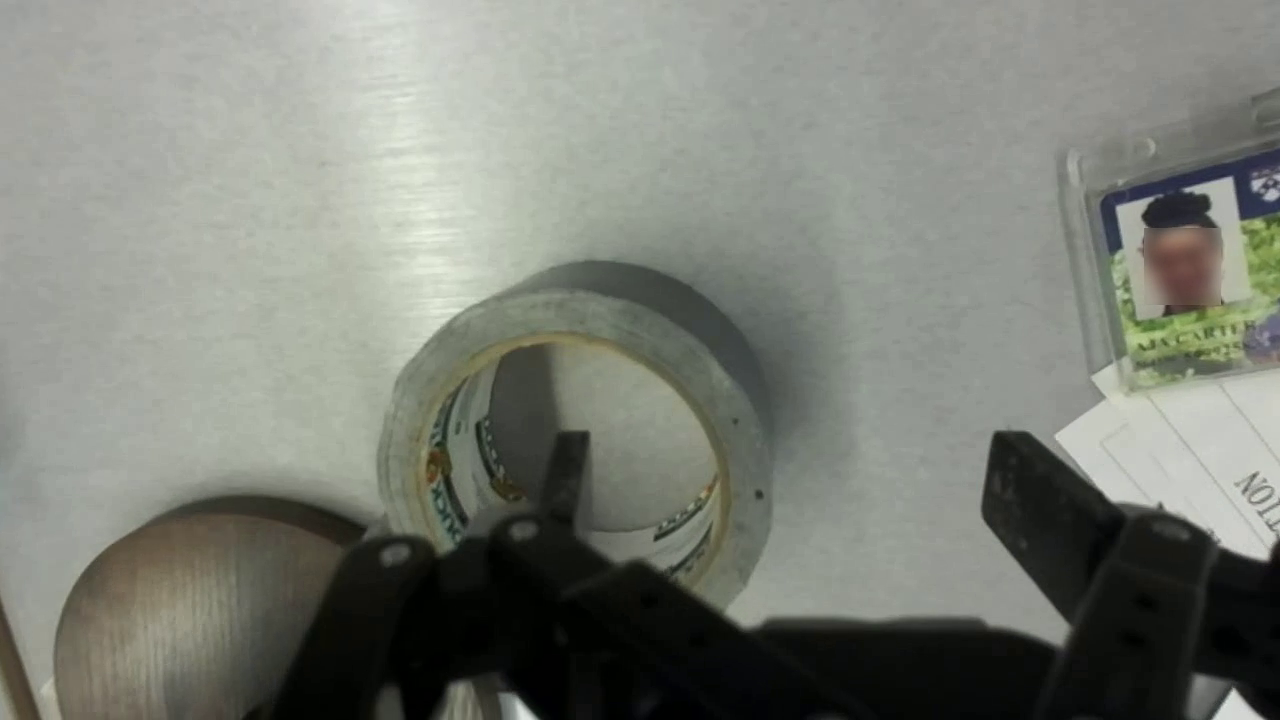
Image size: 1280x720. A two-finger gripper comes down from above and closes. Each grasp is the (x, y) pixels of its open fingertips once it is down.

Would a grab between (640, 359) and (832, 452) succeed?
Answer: No

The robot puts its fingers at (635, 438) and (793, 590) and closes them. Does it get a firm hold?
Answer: Yes

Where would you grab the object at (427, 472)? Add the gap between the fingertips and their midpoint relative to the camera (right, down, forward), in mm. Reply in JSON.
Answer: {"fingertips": [[408, 314], [536, 388]], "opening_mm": 40, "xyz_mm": [-46, -3, 199]}

